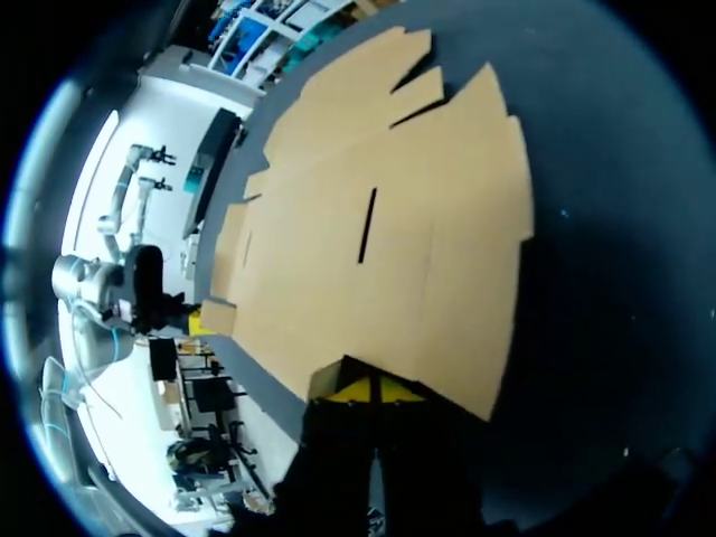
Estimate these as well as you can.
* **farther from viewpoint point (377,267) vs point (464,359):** point (377,267)
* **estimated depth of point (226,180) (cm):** 44.5
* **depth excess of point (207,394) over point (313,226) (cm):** 164.0
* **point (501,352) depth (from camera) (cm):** 7.5
